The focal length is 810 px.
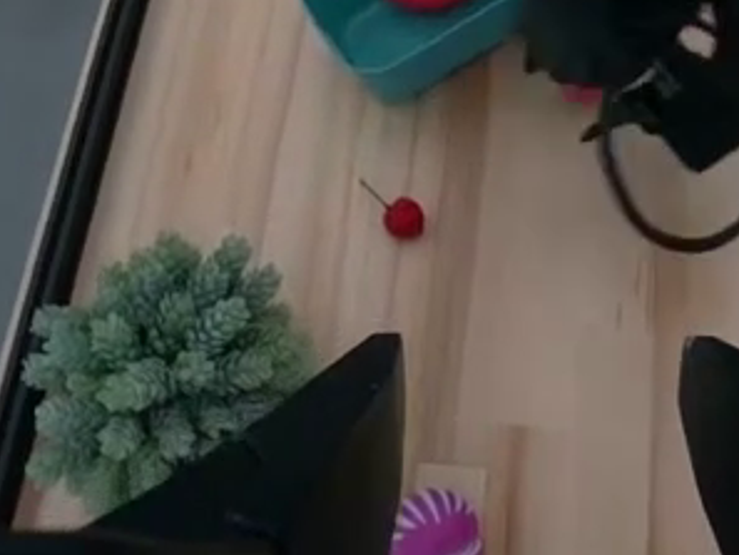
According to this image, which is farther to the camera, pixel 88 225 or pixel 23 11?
pixel 23 11

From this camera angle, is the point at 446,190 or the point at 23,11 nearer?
the point at 446,190

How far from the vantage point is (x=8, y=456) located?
0.526m

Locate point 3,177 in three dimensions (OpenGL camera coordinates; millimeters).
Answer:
(-715, 199, -1674)

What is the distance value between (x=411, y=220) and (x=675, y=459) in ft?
0.691

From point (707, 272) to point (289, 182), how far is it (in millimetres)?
277

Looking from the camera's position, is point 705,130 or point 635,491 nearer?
point 705,130

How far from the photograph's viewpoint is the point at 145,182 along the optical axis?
0.580 meters

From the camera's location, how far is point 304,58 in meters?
0.580

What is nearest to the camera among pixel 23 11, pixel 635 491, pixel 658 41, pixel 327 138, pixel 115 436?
pixel 658 41

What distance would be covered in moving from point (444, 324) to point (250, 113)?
8.29 inches

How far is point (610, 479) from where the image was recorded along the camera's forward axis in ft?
1.458

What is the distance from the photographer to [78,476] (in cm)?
40.5

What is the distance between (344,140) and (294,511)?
499 mm

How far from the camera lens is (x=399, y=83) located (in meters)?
0.509

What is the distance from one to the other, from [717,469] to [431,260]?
422 millimetres

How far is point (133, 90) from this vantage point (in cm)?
60.8

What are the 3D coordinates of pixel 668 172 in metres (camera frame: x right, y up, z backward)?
(0.188, 0.066, -0.488)

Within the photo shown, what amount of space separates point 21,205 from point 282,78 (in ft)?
4.013

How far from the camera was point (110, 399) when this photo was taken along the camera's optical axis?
15.08 inches

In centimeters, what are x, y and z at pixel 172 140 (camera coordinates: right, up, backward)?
(-13.7, 9.8, -58.6)

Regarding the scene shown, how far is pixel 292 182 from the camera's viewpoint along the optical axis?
1.810 feet

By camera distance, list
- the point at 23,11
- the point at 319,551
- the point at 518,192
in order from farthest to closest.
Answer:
the point at 23,11, the point at 518,192, the point at 319,551
